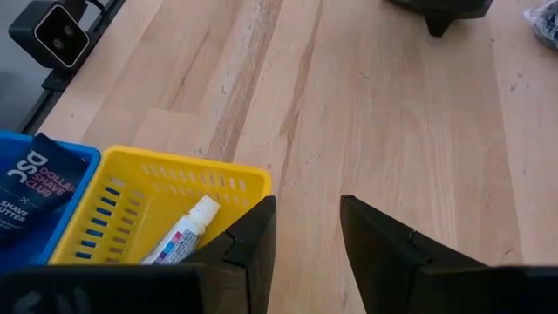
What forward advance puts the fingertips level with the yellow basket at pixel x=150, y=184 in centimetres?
9.7
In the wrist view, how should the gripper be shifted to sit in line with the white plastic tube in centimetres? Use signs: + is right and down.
-8.0, 6.5
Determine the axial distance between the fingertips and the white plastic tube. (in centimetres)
6.1
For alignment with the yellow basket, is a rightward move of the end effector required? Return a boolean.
false
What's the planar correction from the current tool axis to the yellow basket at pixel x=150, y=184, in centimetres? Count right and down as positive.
-10.9, 3.7
